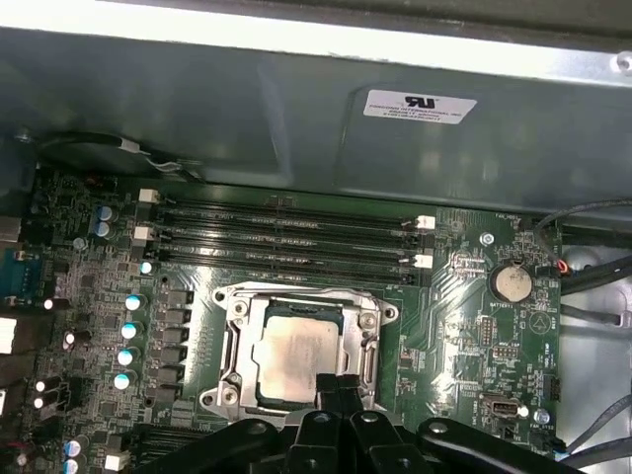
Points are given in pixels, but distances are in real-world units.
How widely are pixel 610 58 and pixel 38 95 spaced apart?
165 millimetres

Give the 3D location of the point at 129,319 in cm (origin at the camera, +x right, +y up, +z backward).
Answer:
(-10.1, -4.3, -21.4)

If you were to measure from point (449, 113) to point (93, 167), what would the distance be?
18.3 cm

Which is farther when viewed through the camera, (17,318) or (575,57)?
(17,318)

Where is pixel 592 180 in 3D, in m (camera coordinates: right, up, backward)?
(0.116, 0.025, -0.161)

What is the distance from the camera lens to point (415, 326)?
0.708 feet

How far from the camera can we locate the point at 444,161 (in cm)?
15.8

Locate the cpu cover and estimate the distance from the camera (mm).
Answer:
(369, 341), 209 mm

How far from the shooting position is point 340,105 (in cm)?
11.8

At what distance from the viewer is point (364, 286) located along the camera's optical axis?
8.57 inches

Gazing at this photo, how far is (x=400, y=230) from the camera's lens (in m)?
0.217

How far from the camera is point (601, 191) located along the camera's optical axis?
0.174m

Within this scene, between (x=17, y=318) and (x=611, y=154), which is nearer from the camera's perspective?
(x=611, y=154)

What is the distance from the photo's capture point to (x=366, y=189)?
0.212 metres

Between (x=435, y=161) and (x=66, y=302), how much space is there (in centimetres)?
20.4

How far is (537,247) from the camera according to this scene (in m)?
0.221

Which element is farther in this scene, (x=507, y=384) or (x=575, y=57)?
(x=507, y=384)

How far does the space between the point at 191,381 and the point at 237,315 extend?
1.75 inches
